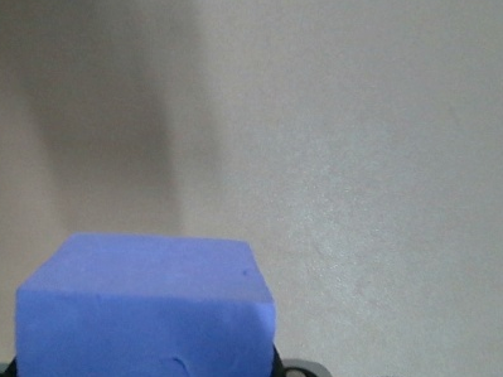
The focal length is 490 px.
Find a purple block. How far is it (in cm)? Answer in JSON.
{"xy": [145, 333], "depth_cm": 10.5}
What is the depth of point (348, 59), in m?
0.255
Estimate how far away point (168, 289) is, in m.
0.109
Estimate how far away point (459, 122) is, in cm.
25.6
